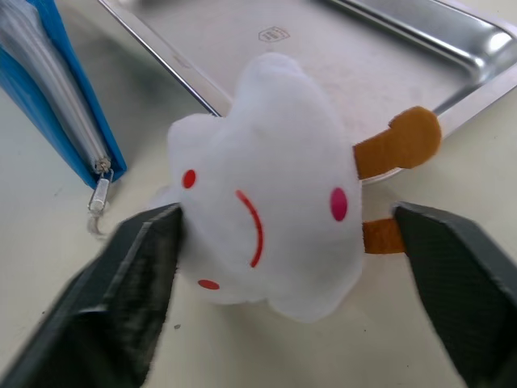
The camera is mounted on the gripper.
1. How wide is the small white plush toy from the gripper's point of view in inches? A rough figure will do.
3 inches or so.
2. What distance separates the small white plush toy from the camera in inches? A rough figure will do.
3 inches, roughly.
